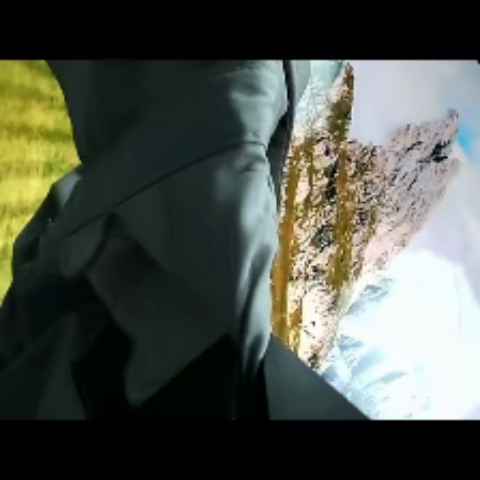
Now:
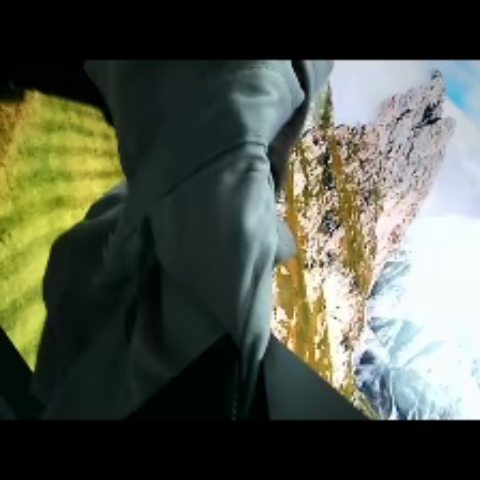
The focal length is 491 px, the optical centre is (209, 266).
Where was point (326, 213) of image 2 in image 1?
[322, 227]
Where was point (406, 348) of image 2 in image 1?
[367, 372]
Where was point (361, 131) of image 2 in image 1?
[371, 152]
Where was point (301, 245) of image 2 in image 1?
[290, 255]
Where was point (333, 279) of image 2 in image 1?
[314, 294]
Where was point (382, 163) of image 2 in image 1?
[384, 189]
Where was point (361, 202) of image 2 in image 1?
[356, 222]
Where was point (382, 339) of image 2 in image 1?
[347, 359]
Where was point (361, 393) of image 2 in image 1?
hidden
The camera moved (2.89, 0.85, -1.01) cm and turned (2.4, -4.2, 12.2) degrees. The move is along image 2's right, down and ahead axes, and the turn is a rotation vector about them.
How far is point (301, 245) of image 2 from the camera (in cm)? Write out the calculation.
Match in image 1: (290, 255)
Lens distortion: small
Without the rotation = (290, 255) rotated by (-2.4, 4.2, -12.2) degrees = (325, 254)
Disparity in x = 325 - 301 = 24 px
Pixels from centre = 325 - 209 = 116 px
Depth = (focal length · move right - pixels from centre · move ahead) / disparity = (491 · 2.89 - 116 · (-1.01)) / 24 = (1418.99 - (-117.16)) / 24 = 1536.15 / 24 = 64.0 cm
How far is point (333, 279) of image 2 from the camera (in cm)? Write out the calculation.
Match in image 1: (314, 294)
Lens distortion: small
Without the rotation = (314, 294) rotated by (-2.4, 4.2, -12.2) degrees = (358, 288)
Disparity in x = 358 - 333 = 25 px
Pixels from centre = 358 - 209 = 149 px
Depth = (focal length · move right - pixels from centre · move ahead) / disparity = (491 · 2.89 - 149 · (-1.01)) / 25 = (1418.99 - (-150.49)) / 25 = 1569.48 / 25 = 62.8 cm
